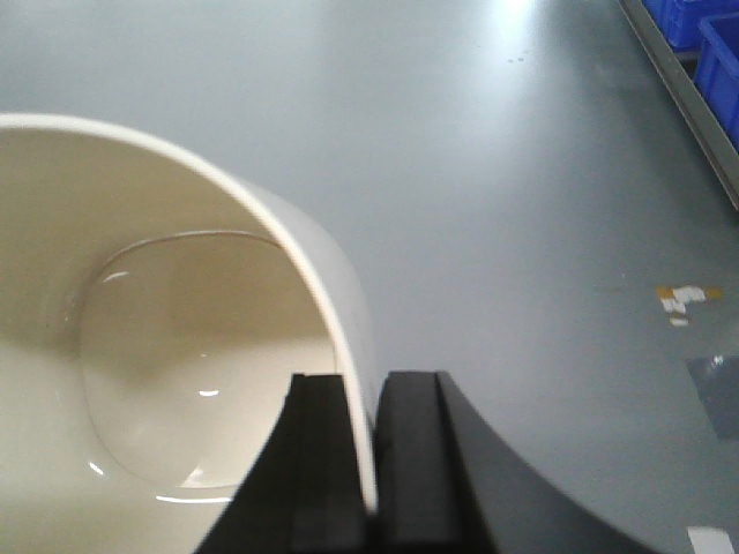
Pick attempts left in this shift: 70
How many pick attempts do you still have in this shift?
70 pick attempts

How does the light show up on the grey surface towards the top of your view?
As a bright, soft glare

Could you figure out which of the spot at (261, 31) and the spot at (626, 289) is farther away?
the spot at (261, 31)

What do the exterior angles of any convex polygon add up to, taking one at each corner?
They always add up to 360 degrees.

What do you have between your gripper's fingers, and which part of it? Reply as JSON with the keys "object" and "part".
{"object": "cream plastic container", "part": "rim"}

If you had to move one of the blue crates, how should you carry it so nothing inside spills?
Keep it level and move slowly

